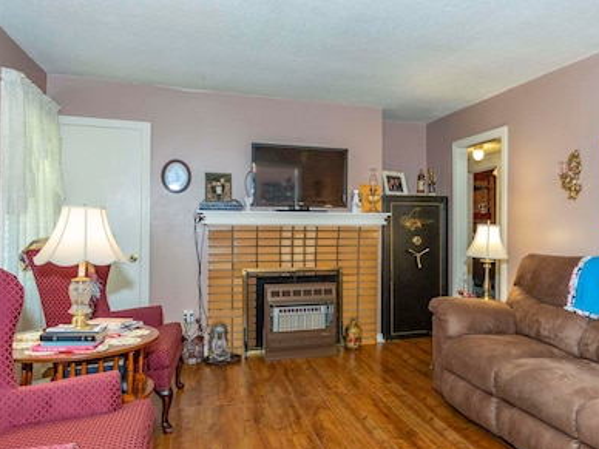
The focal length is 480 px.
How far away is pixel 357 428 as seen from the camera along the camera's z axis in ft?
9.39

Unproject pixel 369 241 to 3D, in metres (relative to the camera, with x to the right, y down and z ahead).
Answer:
(0.75, 0.18, 5.01)

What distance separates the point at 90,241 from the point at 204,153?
2245 millimetres

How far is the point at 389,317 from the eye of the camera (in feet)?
16.9

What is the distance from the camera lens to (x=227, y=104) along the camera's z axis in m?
4.80

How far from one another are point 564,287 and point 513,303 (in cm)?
45

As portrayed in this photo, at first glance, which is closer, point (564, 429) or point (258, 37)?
point (564, 429)

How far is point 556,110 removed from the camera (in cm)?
355

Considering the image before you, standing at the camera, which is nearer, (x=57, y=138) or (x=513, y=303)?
(x=513, y=303)

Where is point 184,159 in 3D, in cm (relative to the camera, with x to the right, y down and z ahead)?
(-104, -59, 471)

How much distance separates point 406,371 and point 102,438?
2.83 metres

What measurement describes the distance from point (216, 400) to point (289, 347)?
1.20m

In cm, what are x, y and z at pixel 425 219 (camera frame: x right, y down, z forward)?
(143, -5, 529)

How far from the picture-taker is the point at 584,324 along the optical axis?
9.04ft

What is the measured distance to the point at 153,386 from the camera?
8.85 feet

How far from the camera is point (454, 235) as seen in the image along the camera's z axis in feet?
17.2

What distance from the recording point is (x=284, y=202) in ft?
15.5

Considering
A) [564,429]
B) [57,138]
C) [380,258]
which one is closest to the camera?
[564,429]

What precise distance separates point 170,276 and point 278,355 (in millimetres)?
1234

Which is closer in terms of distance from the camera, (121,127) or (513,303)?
(513,303)

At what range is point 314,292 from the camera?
4679 millimetres

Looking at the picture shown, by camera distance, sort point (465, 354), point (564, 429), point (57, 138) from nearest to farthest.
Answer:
point (564, 429), point (465, 354), point (57, 138)

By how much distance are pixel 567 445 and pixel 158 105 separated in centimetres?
418
